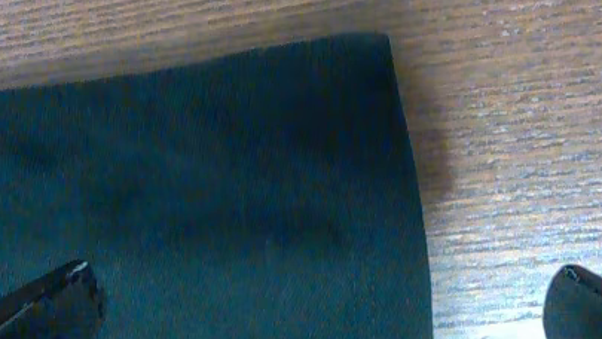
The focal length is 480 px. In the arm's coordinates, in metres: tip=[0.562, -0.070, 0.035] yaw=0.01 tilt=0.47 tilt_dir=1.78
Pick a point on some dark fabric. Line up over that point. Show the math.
Dark fabric: pixel (213, 174)
Going straight down, the gripper lands at: (337, 240)
Gap right in the picture ≈ -0.036 m
Gap up in the picture ≈ 0.018 m
Picture right, in the arm's axes = (cos(yaw), sin(yaw)) = (cos(0.01), sin(0.01)) = (1.000, 0.010)
Picture up, in the arm's axes = (-sin(yaw), cos(yaw)) = (-0.010, 1.000)
Move = gap right * picture right + gap up * picture up = -0.036 * (1.000, 0.010) + 0.018 * (-0.010, 1.000) = (-0.036, 0.018) m
Target = tip + move = (0.562, -0.070) + (-0.036, 0.018) = (0.526, -0.052) m
Distance to move = sqrt((-0.036)^2 + 0.018^2) = 0.040 m
Lined up already (within 0.02 m)? 0.040 >= 0.02, so no
